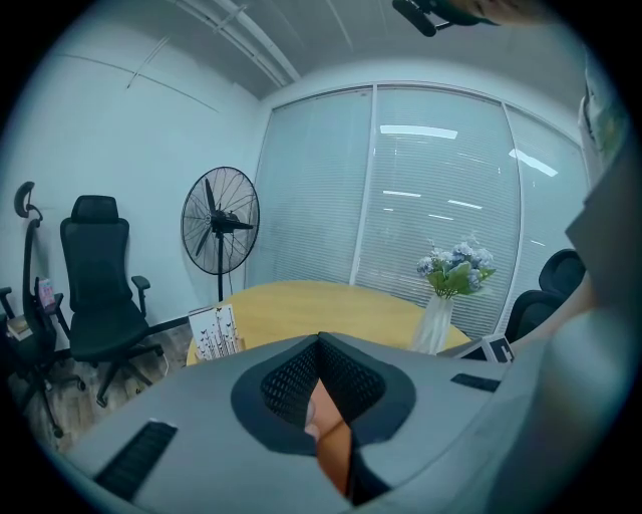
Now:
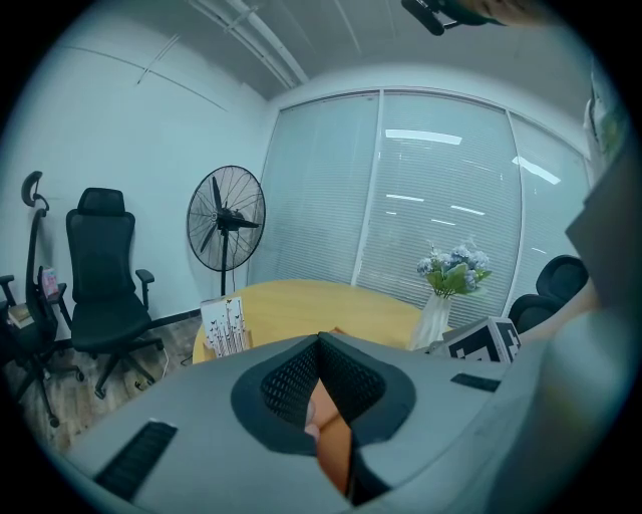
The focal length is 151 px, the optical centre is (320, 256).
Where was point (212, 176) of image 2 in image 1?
[204, 178]
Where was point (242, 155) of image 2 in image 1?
[234, 155]
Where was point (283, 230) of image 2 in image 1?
[279, 230]
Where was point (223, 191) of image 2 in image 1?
[216, 193]
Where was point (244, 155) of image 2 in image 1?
[236, 155]
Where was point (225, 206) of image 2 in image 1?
[218, 208]
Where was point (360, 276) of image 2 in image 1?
[359, 275]
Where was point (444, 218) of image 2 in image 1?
[442, 213]
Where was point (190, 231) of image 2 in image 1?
[184, 235]
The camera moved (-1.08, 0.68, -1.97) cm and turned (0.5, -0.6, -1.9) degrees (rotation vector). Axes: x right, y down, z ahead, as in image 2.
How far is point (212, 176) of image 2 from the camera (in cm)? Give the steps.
Match in image 1: (204, 178)
Lens distortion: too large to triangulate
Estimated depth ≈ 95.3 cm
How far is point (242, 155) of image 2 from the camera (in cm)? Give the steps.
Match in image 1: (234, 155)
Lens distortion: too large to triangulate
Estimated depth ≈ 127.4 cm
